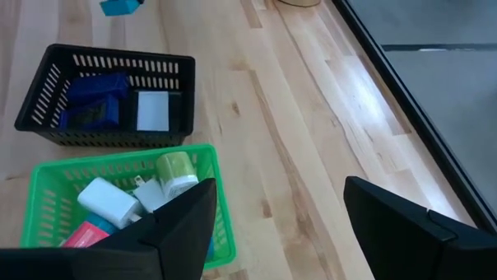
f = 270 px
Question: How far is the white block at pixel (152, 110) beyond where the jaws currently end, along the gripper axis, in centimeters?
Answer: About 21.5 cm

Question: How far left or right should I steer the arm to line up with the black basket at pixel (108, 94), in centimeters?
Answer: 18.4 cm to the left

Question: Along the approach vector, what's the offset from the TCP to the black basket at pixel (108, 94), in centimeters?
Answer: About 20.4 cm

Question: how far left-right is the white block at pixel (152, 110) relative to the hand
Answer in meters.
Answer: 0.141 m to the left

